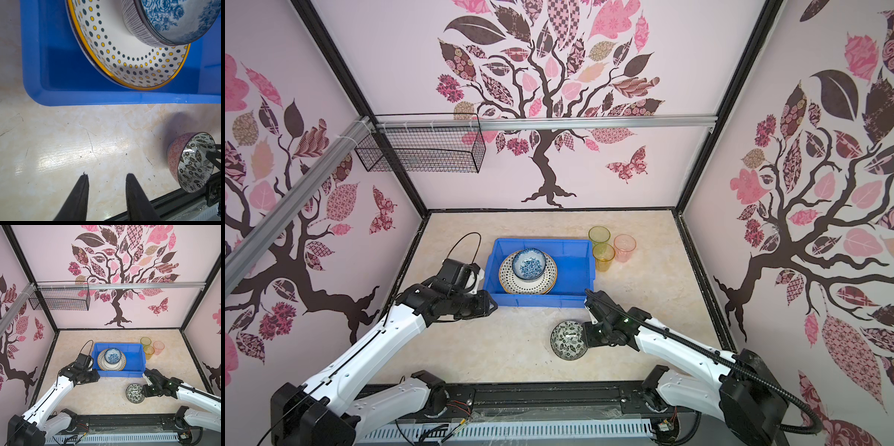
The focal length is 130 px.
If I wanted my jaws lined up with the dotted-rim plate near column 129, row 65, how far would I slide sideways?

3.8 cm right

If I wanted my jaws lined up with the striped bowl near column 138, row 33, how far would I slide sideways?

4.1 cm right

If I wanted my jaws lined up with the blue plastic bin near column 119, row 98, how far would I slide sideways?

1.5 cm right

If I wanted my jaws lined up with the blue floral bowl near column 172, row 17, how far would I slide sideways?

9.4 cm right

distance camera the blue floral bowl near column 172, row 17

around 17.5 cm

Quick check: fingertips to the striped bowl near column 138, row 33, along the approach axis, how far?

around 10.9 cm

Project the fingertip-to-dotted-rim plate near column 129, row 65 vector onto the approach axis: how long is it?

around 14.0 cm

